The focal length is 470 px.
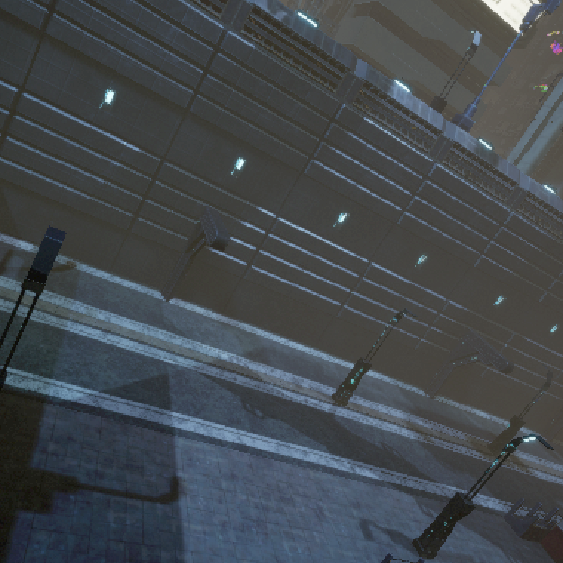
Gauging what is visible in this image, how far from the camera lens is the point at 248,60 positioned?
1942 cm

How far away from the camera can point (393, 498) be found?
724 inches

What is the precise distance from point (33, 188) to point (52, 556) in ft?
48.2

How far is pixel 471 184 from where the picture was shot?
25.6m

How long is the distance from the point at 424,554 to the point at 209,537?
314 inches

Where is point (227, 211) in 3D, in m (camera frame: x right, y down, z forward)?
(-2.58, -3.36, 22.16)

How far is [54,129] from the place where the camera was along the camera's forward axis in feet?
61.2

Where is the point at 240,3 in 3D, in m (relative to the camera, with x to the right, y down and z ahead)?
(-1.68, -11.34, 18.79)

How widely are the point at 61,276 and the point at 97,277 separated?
5.80ft

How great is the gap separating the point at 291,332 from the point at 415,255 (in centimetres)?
807

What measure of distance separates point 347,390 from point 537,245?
14923 millimetres

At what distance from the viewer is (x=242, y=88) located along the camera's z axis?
1986cm

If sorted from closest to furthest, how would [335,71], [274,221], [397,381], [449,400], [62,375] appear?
[62,375] < [335,71] < [274,221] < [397,381] < [449,400]

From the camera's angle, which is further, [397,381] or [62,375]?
[397,381]

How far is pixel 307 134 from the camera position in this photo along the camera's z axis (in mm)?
21533

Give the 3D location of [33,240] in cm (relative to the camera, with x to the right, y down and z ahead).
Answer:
(-1102, -184, 2051)

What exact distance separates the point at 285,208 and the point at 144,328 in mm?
8811

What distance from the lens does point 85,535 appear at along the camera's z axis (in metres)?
10.5

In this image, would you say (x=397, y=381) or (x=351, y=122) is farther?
(x=397, y=381)

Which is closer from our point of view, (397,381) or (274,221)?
(274,221)

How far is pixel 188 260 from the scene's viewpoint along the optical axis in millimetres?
21906

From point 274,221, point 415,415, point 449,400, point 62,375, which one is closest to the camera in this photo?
point 62,375

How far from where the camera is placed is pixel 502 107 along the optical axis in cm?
4981
